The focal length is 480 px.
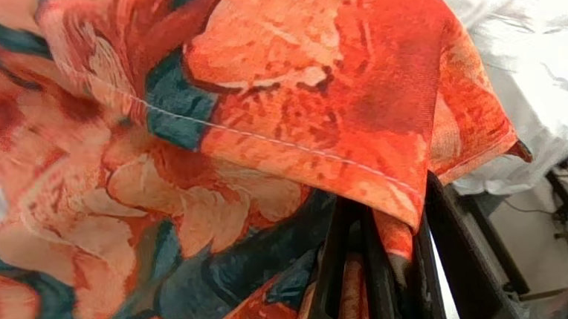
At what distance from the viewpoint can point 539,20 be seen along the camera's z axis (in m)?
1.00

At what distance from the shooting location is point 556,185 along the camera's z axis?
1653 millimetres

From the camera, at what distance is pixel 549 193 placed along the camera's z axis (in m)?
1.68

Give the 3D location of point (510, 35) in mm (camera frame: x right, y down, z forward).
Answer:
(478, -262, 988)

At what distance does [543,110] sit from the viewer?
94.6cm

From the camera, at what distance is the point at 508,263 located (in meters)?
1.38

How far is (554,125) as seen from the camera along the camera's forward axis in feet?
3.09

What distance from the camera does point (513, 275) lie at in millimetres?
1367

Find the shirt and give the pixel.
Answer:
(285, 113)

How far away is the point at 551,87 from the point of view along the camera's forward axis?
0.98 metres
